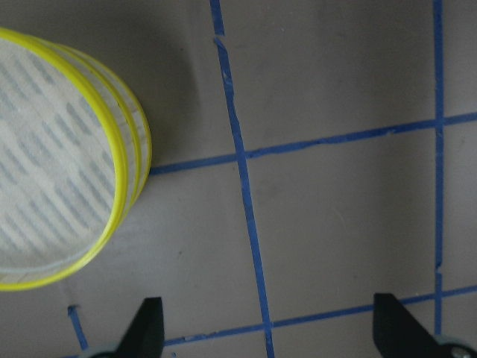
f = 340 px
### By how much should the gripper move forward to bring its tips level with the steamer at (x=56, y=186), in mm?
The gripper's remaining advance to be level with the steamer at (x=56, y=186) is 160 mm.

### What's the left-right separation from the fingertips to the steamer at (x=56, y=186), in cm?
The lateral move that lines the hand up with the steamer at (x=56, y=186) is 18.1 cm left.

